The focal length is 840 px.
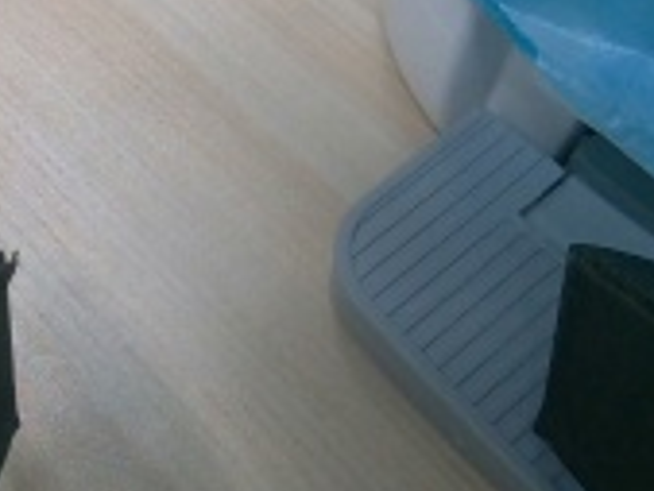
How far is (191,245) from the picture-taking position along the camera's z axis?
0.429ft

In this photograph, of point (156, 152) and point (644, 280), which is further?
point (156, 152)

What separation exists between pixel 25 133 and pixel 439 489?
0.086m

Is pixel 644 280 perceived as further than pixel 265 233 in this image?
No

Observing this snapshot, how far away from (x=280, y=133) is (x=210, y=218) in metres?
0.022

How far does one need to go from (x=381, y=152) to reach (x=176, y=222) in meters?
0.038

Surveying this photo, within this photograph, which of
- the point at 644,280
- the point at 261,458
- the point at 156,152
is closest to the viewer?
the point at 644,280

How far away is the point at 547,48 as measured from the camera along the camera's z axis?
0.348ft

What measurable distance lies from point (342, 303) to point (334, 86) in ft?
0.160

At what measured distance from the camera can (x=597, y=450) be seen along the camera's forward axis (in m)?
0.087

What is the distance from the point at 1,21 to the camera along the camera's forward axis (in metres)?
0.149

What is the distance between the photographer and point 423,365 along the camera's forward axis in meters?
0.115

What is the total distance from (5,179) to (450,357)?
74 mm

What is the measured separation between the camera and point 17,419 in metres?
0.107

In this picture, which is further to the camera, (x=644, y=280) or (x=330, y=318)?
(x=330, y=318)

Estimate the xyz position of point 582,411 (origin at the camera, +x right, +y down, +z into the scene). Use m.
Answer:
(0.025, 0.017, 0.089)

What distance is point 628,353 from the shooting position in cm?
8.3

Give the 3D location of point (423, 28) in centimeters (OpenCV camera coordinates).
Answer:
(1.5, -3.5, 13.7)

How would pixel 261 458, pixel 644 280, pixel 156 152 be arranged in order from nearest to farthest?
pixel 644 280, pixel 261 458, pixel 156 152

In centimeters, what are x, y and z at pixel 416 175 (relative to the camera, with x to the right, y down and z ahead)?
(1.2, -1.0, 12.6)

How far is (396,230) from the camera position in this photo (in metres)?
0.122

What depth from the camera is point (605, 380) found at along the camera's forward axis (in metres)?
0.086
